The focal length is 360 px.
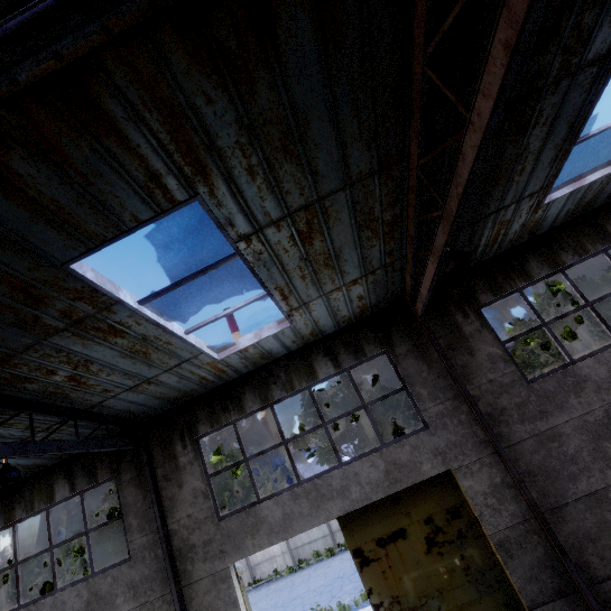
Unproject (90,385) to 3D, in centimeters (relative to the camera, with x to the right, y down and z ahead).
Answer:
(-441, 162, 714)

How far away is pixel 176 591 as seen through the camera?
8.17 meters

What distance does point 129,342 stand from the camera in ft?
21.1

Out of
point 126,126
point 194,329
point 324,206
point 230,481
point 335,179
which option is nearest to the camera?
point 126,126

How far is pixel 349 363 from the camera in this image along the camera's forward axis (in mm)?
9284

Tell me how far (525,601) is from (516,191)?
8.03 meters

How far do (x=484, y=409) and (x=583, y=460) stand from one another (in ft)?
6.61

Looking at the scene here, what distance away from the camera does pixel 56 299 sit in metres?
4.89

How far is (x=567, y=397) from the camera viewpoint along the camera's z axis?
8174 mm

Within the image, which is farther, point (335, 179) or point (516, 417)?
point (516, 417)

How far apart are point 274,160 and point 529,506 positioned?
27.7 ft

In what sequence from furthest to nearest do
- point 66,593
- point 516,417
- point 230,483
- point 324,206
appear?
point 230,483 > point 66,593 > point 516,417 > point 324,206

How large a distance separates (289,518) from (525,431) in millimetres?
5664

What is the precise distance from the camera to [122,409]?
8699mm

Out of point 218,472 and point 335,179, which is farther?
point 218,472

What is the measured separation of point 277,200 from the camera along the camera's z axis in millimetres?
4968

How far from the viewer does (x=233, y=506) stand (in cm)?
2545

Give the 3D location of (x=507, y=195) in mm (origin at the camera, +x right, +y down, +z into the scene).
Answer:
(3962, -2175, 7248)

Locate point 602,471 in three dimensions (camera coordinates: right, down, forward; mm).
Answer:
(6079, 3403, 7639)

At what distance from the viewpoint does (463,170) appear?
13.5 ft

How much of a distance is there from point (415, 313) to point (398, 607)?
6444 mm

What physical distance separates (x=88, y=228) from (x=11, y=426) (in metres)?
5.92
